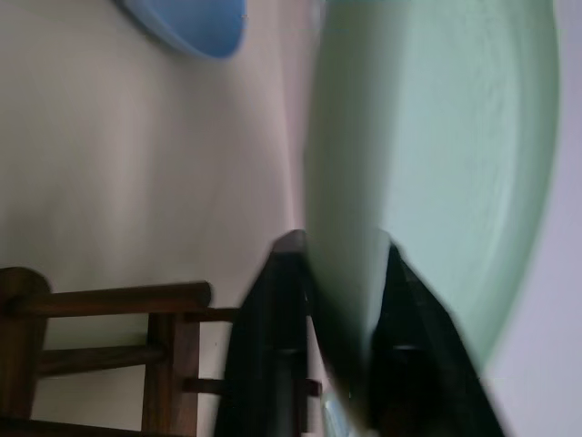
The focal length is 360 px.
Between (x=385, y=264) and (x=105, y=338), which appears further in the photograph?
(x=105, y=338)

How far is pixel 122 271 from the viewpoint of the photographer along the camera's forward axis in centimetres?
18.2

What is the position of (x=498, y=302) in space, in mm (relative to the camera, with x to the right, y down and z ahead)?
(143, 56, 238)

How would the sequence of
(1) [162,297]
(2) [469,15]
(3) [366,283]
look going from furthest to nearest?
(2) [469,15] > (1) [162,297] > (3) [366,283]

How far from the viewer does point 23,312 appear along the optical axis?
4.67 inches

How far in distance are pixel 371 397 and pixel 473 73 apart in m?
0.15

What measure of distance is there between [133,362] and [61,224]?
0.234ft

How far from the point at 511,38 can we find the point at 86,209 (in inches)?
8.24

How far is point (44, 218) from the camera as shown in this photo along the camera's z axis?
14.8 centimetres

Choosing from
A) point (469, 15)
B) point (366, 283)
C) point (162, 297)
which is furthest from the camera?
point (469, 15)

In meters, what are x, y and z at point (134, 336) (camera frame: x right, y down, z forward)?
(-0.078, 0.061, 0.184)

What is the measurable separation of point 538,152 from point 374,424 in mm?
185

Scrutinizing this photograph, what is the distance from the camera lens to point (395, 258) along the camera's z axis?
0.232 feet

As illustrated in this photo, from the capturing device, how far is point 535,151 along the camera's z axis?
187mm

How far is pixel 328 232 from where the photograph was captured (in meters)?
0.07

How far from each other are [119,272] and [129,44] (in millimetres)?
130

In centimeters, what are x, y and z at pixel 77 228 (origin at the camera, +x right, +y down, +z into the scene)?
(-9.4, 0.4, 16.2)

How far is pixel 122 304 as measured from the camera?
111 mm

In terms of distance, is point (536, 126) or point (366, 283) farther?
point (536, 126)

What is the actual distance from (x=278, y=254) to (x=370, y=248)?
20mm

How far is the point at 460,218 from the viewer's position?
0.564ft

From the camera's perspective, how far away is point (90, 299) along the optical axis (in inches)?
4.49
